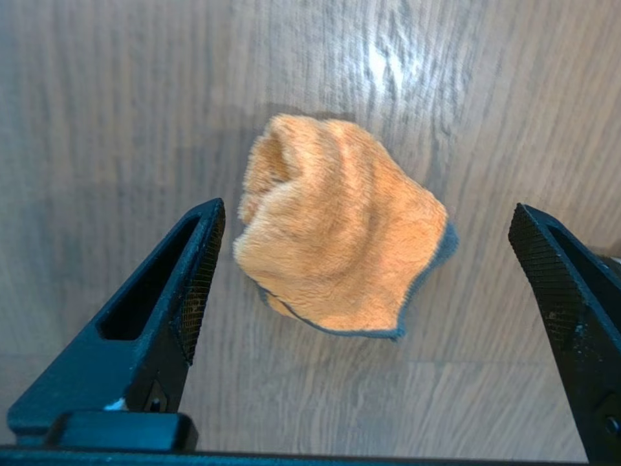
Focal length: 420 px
**Question:** Which of the spot at pixel (592, 243) and the spot at pixel (126, 174) is the camera farther from?
**Answer:** the spot at pixel (592, 243)

**Question:** Which of the spot at pixel (38, 301) and the spot at pixel (402, 85) is the camera farther from?
**Answer:** the spot at pixel (38, 301)

**Question:** The spot at pixel (543, 160) — depth? A rough figure will do. Spell it out.
**Answer:** twenty-six centimetres

**Question:** How much distance lies between the spot at pixel (426, 222) and the spot at pixel (543, 160), point to point? A rough figure will do. Spell it out.
**Answer:** nine centimetres

**Question:** What's the depth to the spot at pixel (7, 208)? A rough figure will do. Spell it out.
**Answer:** twenty-six centimetres

**Question:** Say the depth of the spot at pixel (426, 222). A rough figure will do. Spell it out.
**Answer:** twenty-five centimetres

